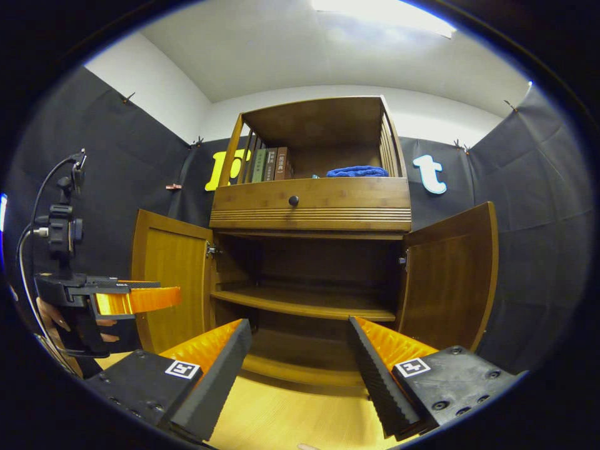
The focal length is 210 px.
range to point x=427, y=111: 132.1 cm
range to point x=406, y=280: 38.4 cm
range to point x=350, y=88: 158.0 cm
